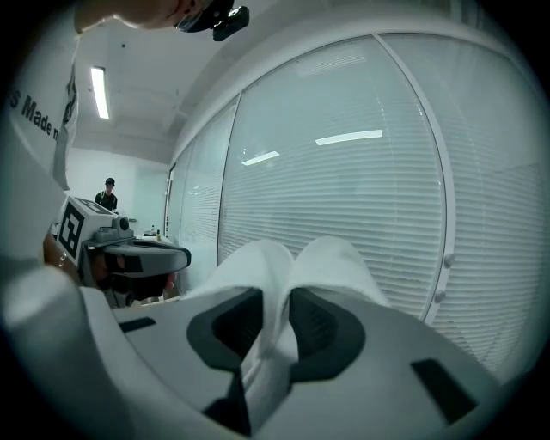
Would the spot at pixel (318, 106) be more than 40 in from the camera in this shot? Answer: no
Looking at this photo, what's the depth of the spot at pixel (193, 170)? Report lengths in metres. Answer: 1.235 m
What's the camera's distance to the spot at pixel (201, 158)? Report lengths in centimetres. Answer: 112.3 cm
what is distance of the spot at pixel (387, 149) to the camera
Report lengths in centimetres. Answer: 31.1 cm
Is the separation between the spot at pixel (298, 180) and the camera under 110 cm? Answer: yes
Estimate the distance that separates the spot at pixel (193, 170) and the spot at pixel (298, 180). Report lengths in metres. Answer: 1.315 m
